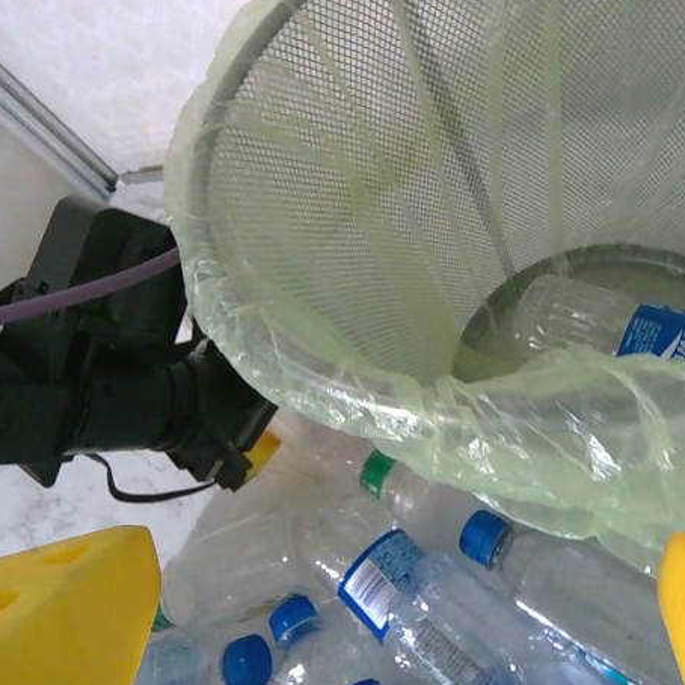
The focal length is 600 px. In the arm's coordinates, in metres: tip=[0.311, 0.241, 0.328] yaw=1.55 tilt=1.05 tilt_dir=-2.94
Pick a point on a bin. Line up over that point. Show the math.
Bin: at (319, 370)
Going straight down, the gripper lands at: (597, 671)
Error right in the picture ≈ -0.035 m
Error up in the picture ≈ 0.056 m
Picture right, in the arm's axes = (cos(yaw), sin(yaw)) = (cos(1.55), sin(1.55)) = (0.021, 1.000)
Picture up, in the arm's axes = (-sin(yaw), cos(yaw)) = (-1.000, 0.021)
Move = error right · picture right + error up · picture up = -0.035 · (0.021, 1.000) + 0.056 · (-1.000, 0.021) = (-0.057, -0.034) m
Target = tip + move = (0.311, 0.241) + (-0.057, -0.034) = (0.254, 0.207) m
Length of the move = √((-0.057)² + (-0.034)²) = 0.066 m
Lined up before moving (within 0.02 m)? 0.066 ≥ 0.02, so no
